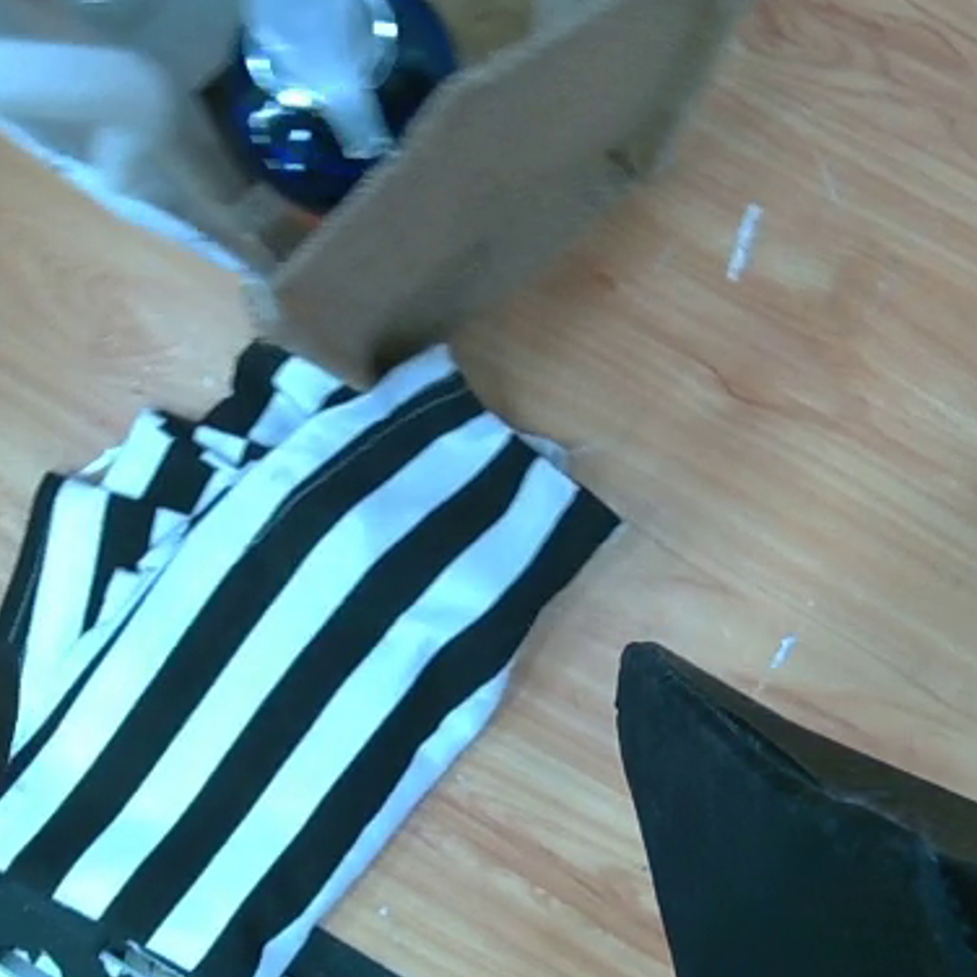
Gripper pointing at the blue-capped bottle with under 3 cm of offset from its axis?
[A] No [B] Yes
A

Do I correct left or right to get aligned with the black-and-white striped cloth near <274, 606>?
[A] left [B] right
A

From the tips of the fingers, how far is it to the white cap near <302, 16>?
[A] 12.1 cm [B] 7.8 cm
A

